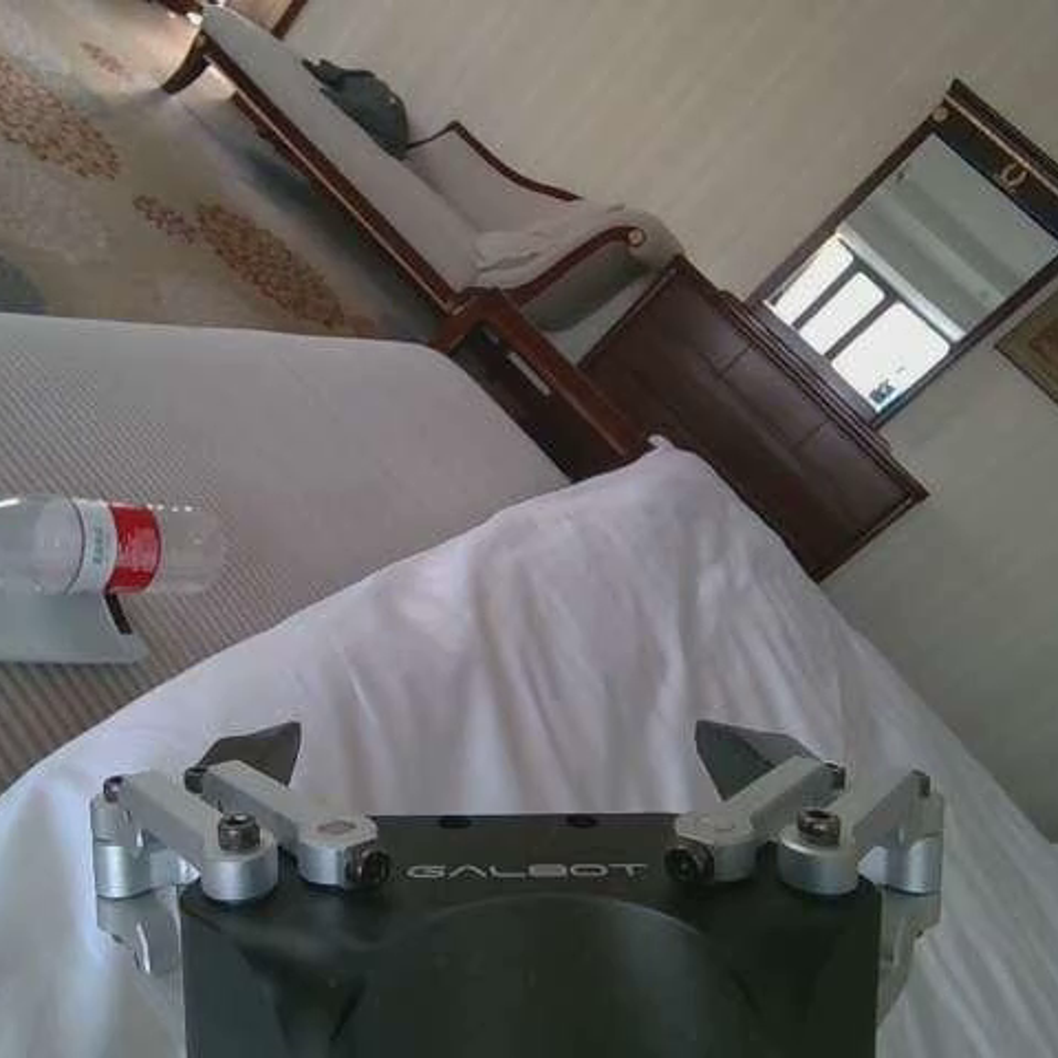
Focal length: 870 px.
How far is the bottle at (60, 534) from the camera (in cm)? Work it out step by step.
Real size ~ 6.2 cm
Endpoints: (60, 497), (60, 594)
Apparent size = 594 - 497 = 97 px
Distance from the camera = focal length * real size / apparent size = 870 * 6.2 / 97 = 55.6 cm
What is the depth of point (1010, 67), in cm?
294.3
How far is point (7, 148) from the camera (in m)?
2.06
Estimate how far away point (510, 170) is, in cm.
359.5
